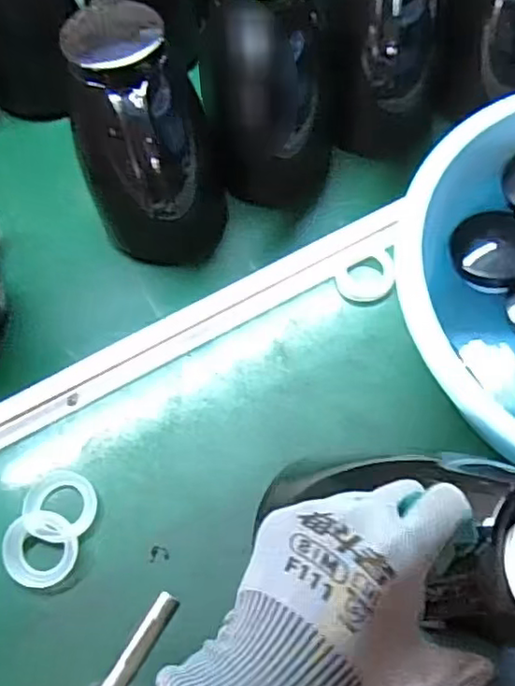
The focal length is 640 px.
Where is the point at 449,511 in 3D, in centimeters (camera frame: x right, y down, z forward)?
(8.6, 7.6, 28.4)

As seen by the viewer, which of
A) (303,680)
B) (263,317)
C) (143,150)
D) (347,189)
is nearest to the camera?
(303,680)

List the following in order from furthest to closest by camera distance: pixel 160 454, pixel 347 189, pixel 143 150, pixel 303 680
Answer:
pixel 347 189 > pixel 160 454 > pixel 143 150 > pixel 303 680

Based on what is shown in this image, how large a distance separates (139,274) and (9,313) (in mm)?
143

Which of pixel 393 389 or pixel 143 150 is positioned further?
pixel 393 389

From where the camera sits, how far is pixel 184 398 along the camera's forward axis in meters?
0.585

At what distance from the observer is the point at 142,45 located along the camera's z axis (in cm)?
50.4

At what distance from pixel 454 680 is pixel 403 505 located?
8.8 centimetres

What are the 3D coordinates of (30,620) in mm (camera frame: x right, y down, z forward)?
(-177, 217, 501)

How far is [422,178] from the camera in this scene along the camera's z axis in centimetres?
50.8

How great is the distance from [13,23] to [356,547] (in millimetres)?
667

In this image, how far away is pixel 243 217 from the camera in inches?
27.09

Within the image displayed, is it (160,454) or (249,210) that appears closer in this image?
(160,454)

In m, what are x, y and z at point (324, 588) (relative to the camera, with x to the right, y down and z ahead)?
(0.029, 0.104, 0.268)

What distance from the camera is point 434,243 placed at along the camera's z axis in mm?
567

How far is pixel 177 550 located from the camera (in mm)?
519

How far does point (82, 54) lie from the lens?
0.495m

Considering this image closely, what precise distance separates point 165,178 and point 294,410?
24.1 centimetres

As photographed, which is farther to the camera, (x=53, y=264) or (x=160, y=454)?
(x=53, y=264)

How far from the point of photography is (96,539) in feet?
1.732

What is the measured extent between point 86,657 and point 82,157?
0.413 metres

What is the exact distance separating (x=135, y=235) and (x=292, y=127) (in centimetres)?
18.8

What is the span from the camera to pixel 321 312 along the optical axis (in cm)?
61.7
